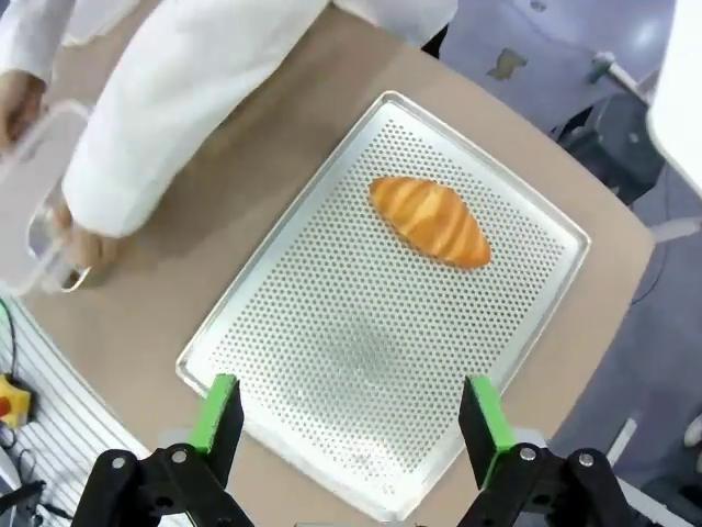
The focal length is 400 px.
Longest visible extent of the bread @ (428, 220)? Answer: around 133mm
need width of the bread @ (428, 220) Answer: around 73mm
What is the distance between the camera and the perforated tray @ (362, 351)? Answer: around 415mm
